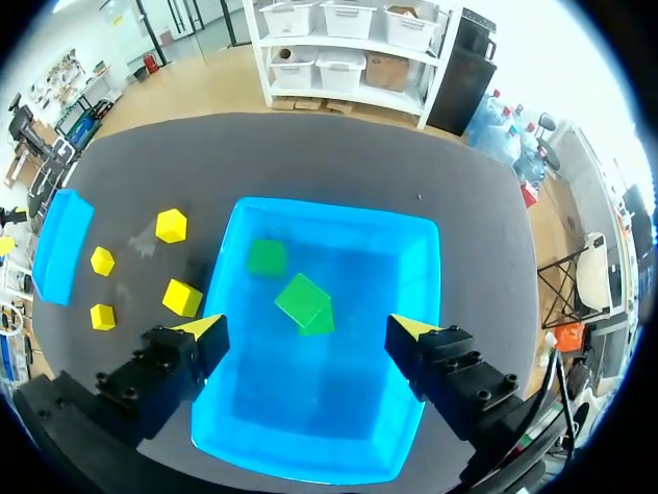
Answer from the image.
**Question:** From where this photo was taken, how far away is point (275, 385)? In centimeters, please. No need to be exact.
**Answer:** 18 cm

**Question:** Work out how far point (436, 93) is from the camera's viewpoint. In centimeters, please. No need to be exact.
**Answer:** 98 cm

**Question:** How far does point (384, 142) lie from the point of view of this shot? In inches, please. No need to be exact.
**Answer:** 11 in

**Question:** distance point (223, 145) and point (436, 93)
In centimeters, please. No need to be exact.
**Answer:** 133 cm

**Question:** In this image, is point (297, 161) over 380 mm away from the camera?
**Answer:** No

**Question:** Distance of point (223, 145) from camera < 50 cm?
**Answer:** Yes

